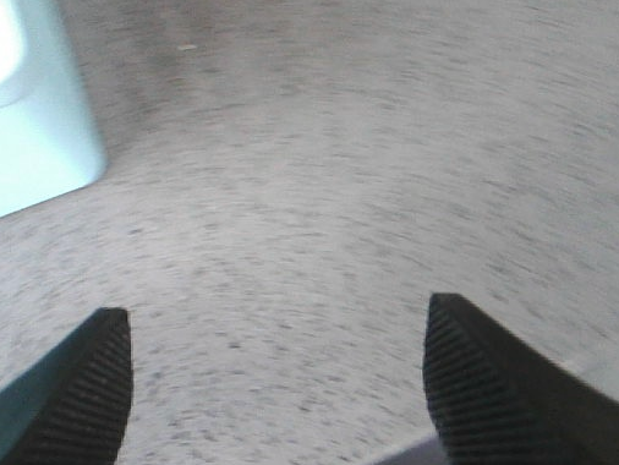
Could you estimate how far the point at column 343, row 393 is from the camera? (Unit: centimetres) 26.0 cm
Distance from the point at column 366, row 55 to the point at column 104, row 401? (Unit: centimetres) 25.4 cm
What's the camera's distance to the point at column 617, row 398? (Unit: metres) 0.255 m
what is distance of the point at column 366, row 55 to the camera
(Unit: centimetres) 31.4 cm
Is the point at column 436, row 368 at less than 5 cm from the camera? nope
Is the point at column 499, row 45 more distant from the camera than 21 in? nope
